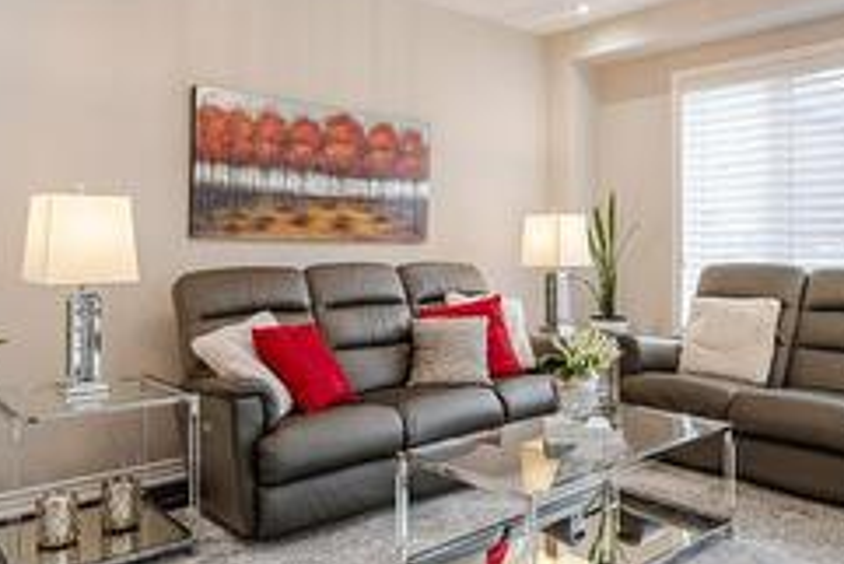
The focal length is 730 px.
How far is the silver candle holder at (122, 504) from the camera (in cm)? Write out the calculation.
Edge pixels: (121, 476), (119, 533)
Physical span ~ 22.4 cm
Span in pixels = sqrt((121 - 119)**2 + (533 - 476)**2) = 57 px
Distance from the camera = focal length * physical span / span in pixels = 730 * 22.4 / 57 = 286.9 cm
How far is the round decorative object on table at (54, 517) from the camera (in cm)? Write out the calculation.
Edge pixels: (56, 491), (56, 549)
Physical span ~ 21.4 cm
Span in pixels = 549 - 491 = 58 px
Distance from the camera = focal length * physical span / span in pixels = 730 * 21.4 / 58 = 269.3 cm
